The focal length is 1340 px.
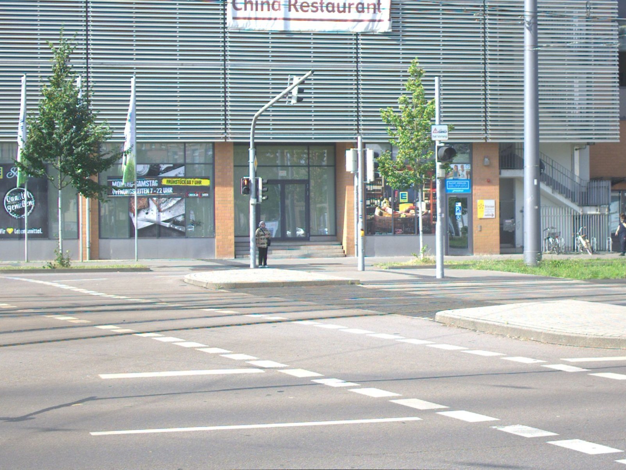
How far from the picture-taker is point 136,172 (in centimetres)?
5048

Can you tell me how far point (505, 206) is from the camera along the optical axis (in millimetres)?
55553

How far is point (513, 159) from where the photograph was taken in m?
58.7

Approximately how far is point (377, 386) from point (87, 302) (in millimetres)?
12027

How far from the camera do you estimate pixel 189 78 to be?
173ft

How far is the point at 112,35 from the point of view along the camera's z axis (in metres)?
52.3

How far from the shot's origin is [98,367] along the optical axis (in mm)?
12413

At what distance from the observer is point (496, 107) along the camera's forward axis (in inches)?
2165

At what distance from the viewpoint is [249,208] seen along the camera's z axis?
56.1 m

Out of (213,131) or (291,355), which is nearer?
(291,355)

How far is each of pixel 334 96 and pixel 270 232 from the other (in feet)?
32.9

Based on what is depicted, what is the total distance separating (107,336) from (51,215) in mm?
37848

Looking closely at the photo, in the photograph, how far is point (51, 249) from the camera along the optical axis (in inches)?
2074

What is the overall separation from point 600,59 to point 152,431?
1931 inches

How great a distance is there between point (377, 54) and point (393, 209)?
6.30 m

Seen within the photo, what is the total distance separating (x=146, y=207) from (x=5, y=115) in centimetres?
646

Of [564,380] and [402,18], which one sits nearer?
[564,380]

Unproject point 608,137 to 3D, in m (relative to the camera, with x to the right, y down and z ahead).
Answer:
(12.33, -4.05, 55.76)

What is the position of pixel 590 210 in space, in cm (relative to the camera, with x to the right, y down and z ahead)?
(1182, -103, 5684)

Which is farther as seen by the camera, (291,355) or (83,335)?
(83,335)

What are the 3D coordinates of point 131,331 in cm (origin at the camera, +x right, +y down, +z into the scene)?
(-222, 117, 1644)

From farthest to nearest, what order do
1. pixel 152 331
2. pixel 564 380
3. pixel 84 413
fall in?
1. pixel 152 331
2. pixel 564 380
3. pixel 84 413

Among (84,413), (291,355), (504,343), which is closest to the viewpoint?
(84,413)
